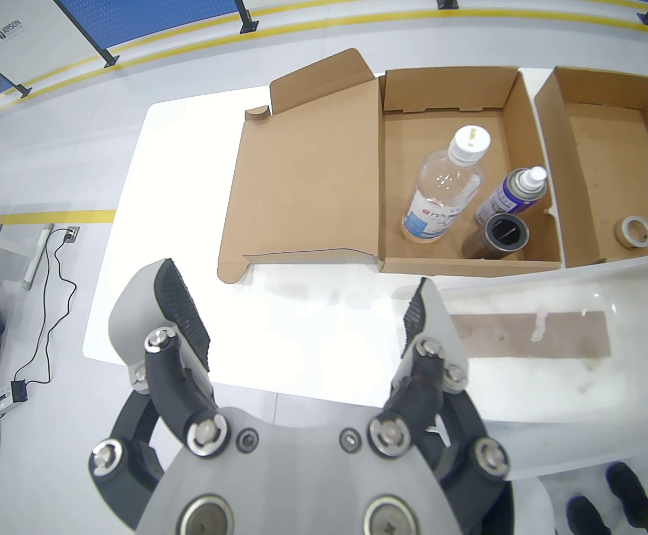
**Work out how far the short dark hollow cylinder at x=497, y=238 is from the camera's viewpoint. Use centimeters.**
30.0 centimeters.

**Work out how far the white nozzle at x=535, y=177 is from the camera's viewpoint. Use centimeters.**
25.0 centimeters.

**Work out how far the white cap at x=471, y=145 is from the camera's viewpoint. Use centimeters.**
20.1 centimeters.

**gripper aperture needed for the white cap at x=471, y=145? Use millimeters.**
Roughly 29 millimeters.

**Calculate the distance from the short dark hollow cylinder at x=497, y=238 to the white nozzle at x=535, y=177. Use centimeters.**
Roughly 7.9 centimeters.

